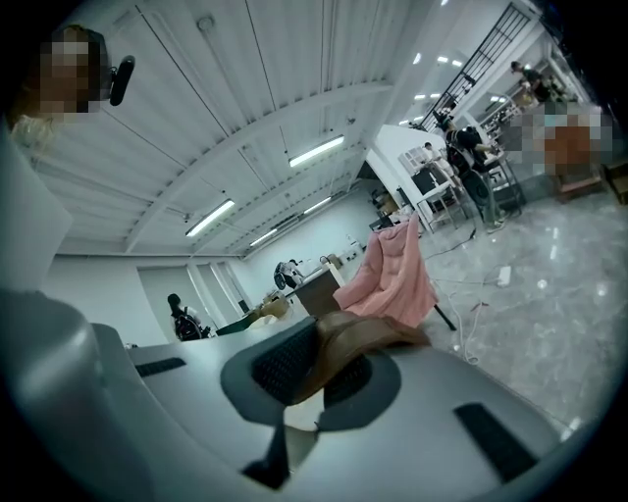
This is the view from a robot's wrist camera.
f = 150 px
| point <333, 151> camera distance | 325.2 centimetres |
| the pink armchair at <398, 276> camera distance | 73.6 centimetres |
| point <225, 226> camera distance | 346.1 centimetres |
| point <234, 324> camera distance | 290.5 centimetres |
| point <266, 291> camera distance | 463.0 centimetres |
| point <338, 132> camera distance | 262.9 centimetres |
